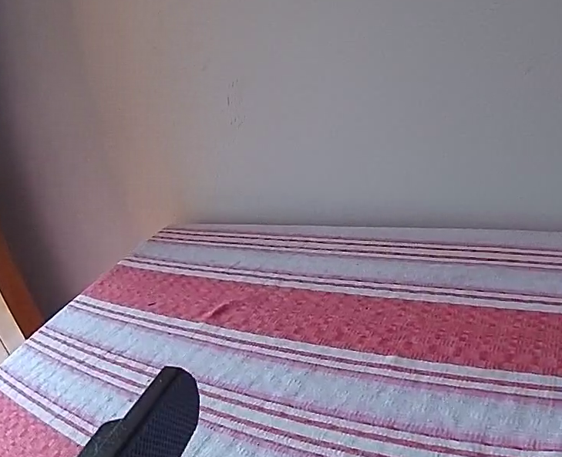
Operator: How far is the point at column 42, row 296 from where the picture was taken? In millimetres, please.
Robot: Approx. 807 mm.
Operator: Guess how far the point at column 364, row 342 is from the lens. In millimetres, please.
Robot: Approx. 260 mm.
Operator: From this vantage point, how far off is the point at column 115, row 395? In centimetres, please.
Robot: Approx. 26.7 cm.
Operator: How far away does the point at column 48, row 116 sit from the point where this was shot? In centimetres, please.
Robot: Approx. 57.0 cm.
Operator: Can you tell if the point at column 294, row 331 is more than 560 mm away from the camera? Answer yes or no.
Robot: No.
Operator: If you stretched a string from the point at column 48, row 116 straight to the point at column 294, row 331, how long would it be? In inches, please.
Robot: Approx. 18.8 in.
